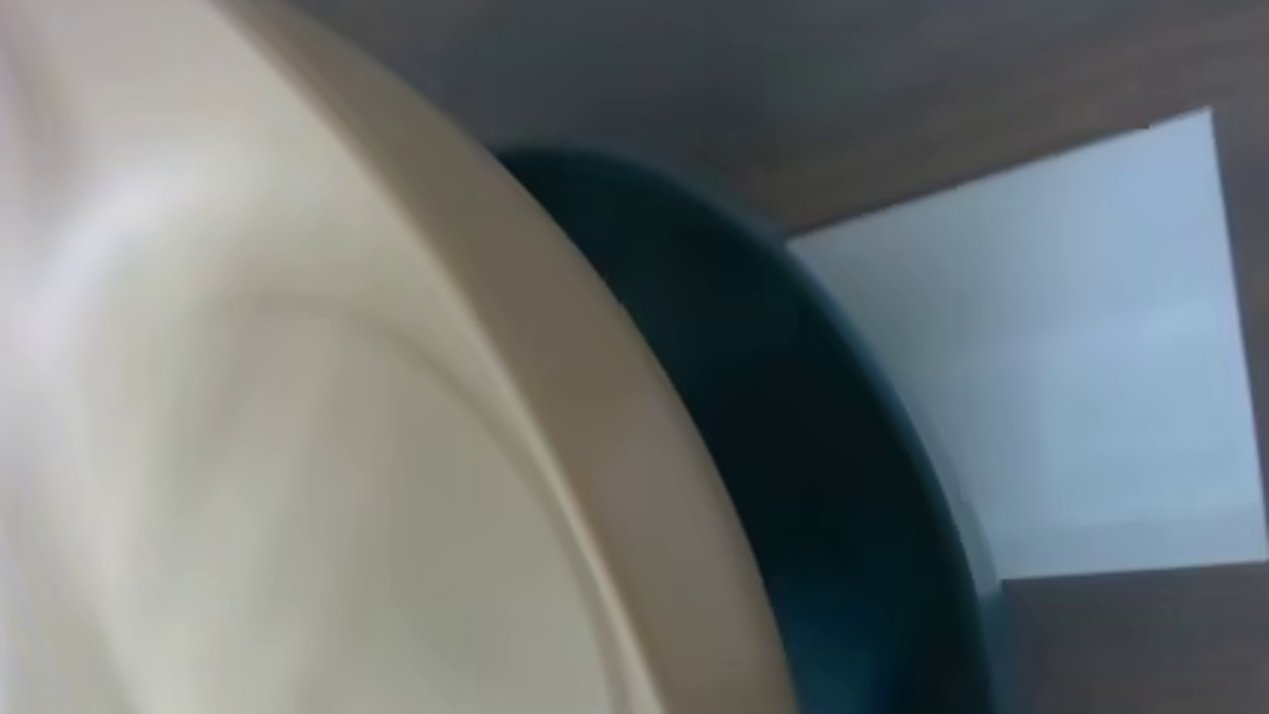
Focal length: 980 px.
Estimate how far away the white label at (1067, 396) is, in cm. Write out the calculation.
True span ~ 7.4 cm
Endpoints: (999, 175), (1122, 571)
Span in pixels = sqrt((1122 - 999)**2 + (571 - 175)**2) = 415 px
Depth = focal length * true span / span in pixels = 980 * 7.4 / 415 = 17.5 cm
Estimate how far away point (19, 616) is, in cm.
14.8
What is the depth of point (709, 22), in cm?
21.4
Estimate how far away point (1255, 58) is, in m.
0.153
